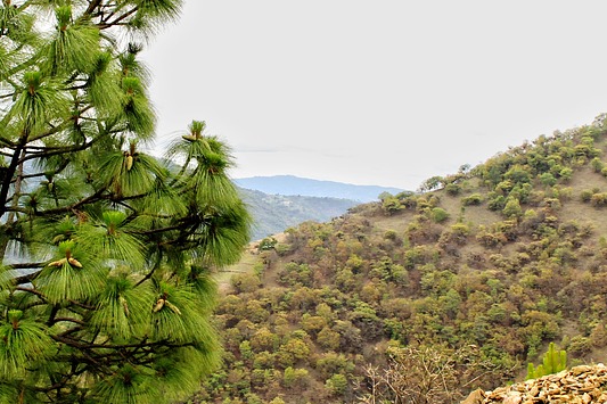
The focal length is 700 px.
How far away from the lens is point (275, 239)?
3574cm

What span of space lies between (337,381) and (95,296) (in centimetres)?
1940

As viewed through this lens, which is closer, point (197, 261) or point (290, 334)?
point (197, 261)

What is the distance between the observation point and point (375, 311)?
29.0 meters

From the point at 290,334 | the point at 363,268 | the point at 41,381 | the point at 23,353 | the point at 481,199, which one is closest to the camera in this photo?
the point at 23,353

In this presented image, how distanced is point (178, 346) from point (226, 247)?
2.49ft

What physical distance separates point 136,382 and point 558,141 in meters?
42.7

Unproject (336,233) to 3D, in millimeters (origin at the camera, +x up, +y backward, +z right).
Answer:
(-1497, -35136, 1598)

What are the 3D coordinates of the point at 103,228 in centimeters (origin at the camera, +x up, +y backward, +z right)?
(-15, -437, -126)

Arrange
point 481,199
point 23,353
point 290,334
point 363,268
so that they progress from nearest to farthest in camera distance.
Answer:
1. point 23,353
2. point 290,334
3. point 363,268
4. point 481,199

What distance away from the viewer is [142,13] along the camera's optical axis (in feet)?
17.8

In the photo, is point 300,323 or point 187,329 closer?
point 187,329

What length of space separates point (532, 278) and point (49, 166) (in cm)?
2726

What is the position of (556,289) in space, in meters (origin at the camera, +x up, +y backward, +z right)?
(-3.51, -29.55, 10.37)

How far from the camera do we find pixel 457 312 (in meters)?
28.4

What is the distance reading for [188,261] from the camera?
5.24 m

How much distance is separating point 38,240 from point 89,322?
0.73 metres

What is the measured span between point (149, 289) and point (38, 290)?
724mm

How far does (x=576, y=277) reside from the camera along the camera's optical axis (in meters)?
29.9

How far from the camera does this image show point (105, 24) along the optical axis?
17.9ft

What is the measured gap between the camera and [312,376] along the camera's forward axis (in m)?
24.3

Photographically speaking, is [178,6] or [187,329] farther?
[178,6]

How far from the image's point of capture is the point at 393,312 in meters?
29.2
